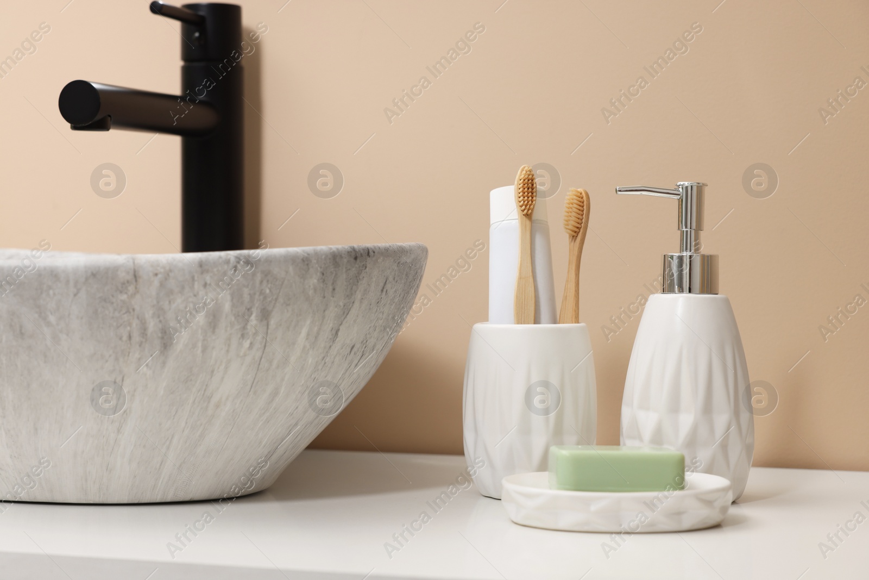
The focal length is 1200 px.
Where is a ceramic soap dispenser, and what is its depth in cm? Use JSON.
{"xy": [689, 359], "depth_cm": 68.7}
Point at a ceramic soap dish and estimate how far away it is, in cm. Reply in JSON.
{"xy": [616, 506], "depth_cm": 61.6}
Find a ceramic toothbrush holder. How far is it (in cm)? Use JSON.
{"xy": [525, 397], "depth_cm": 69.4}
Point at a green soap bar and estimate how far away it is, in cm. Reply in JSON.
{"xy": [615, 468], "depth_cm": 62.5}
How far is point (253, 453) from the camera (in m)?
0.682
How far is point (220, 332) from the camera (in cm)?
62.6
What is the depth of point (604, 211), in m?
0.835
